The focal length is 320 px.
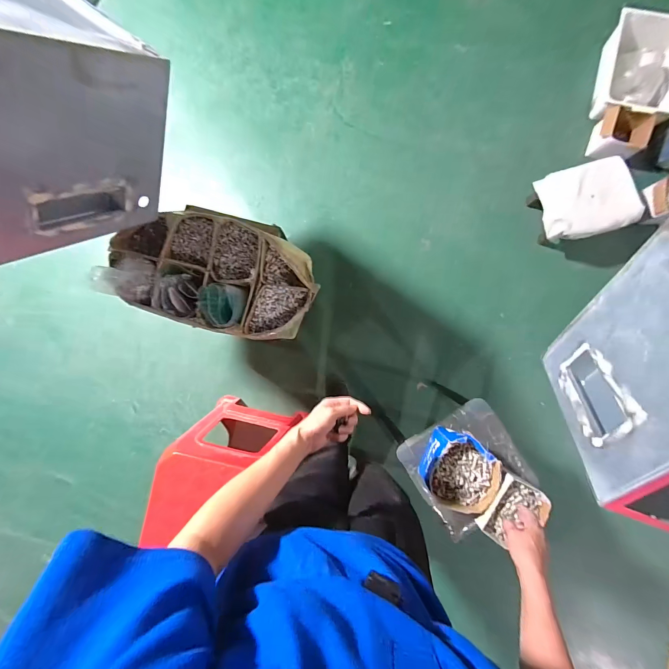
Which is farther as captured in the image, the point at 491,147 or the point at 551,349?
the point at 491,147

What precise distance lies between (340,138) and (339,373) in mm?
939

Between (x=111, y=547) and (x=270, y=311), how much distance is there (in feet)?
2.06

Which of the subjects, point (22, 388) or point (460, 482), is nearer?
point (460, 482)

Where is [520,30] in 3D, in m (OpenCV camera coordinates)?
(0.791, -1.294, 1.342)

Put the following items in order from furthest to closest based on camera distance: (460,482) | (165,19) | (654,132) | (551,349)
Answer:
(165,19), (654,132), (460,482), (551,349)

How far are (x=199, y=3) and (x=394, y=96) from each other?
2.925 feet

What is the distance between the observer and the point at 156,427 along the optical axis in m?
1.28

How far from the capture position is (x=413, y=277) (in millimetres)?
1253

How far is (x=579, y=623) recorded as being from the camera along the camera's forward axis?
4.028 ft

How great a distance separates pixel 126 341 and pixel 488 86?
1763 mm

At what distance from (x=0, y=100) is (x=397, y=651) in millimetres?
687

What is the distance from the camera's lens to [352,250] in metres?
1.24

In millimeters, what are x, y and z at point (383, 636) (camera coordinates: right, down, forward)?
(37, 227, 237)

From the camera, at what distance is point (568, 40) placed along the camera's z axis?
1.38m

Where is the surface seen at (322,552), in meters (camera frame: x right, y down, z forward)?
(-0.015, 0.258, 0.374)

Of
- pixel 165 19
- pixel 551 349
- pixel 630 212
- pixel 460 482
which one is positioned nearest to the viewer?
pixel 551 349

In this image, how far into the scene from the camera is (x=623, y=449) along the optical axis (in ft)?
1.35

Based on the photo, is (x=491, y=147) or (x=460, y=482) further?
(x=491, y=147)

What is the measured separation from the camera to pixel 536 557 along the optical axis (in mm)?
486

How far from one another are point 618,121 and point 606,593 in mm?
1769

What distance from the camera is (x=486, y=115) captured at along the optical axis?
1228 millimetres

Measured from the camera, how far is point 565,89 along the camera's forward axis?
4.111ft
